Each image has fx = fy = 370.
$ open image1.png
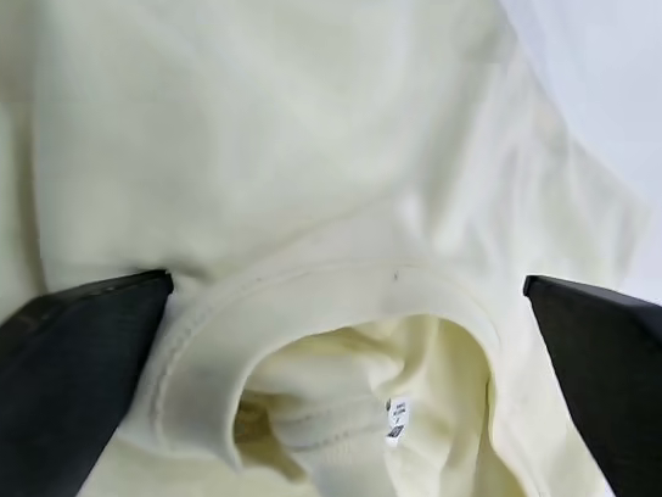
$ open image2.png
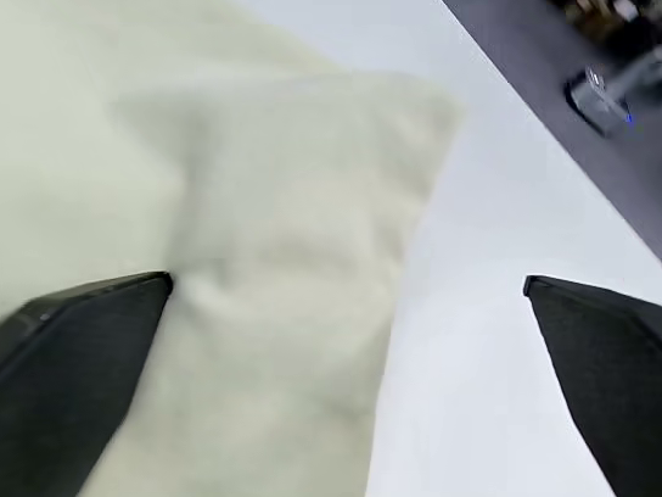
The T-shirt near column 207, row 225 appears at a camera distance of 109 millimetres.
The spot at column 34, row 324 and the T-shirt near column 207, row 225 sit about 52 millimetres from each other.
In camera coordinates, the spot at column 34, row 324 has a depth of 61 millimetres.
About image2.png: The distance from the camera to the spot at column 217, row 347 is 95 millimetres.
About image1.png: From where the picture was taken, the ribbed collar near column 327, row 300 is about 93 millimetres away.
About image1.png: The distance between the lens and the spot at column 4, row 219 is 84 millimetres.
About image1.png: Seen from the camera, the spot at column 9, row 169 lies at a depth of 86 millimetres.
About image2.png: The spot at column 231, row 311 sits 99 millimetres from the camera.
